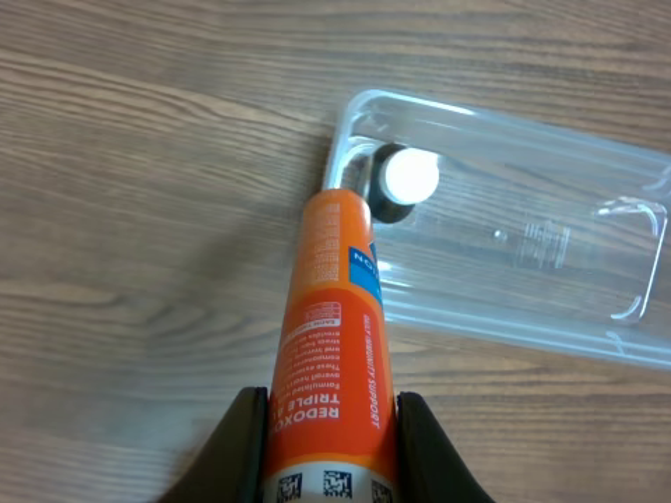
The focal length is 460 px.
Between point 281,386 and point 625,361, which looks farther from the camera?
point 625,361

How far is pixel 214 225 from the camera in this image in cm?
34.9

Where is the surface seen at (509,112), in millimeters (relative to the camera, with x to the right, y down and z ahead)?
(142, -113, 372)

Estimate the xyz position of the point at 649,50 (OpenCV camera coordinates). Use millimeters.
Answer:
(264, -169, 383)

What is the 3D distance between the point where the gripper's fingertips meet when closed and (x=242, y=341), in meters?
0.28

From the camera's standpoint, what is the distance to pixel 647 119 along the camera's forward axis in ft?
1.27

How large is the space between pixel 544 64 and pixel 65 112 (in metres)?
0.38

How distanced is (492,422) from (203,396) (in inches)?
9.72

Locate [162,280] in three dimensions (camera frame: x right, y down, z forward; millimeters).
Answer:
(-133, 22, 347)

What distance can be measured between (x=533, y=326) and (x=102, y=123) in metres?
0.38

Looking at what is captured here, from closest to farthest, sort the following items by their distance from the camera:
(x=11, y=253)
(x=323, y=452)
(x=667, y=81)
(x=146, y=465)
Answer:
(x=323, y=452) → (x=11, y=253) → (x=146, y=465) → (x=667, y=81)

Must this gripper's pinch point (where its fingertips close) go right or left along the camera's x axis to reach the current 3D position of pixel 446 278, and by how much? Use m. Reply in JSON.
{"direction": "right", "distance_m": 0.094}

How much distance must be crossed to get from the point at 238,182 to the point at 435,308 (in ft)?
0.62

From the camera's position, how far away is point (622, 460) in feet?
1.36

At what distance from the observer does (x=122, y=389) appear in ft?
1.15

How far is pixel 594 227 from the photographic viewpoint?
390 millimetres

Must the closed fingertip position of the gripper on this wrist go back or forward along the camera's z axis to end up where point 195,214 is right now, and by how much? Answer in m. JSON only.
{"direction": "forward", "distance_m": 0.251}

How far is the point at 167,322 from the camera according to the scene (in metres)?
0.35

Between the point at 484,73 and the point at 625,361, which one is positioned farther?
the point at 625,361

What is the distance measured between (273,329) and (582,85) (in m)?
0.32

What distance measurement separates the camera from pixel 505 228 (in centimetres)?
38.0

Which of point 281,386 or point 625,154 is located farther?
point 625,154

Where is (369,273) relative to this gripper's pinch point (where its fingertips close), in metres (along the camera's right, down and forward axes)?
(0.012, -0.028, 0.025)

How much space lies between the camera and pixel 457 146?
1.209ft

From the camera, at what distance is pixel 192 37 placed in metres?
0.33

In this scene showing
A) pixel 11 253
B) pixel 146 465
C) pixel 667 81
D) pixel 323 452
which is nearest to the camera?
pixel 323 452

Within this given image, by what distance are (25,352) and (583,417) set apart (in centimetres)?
46.8
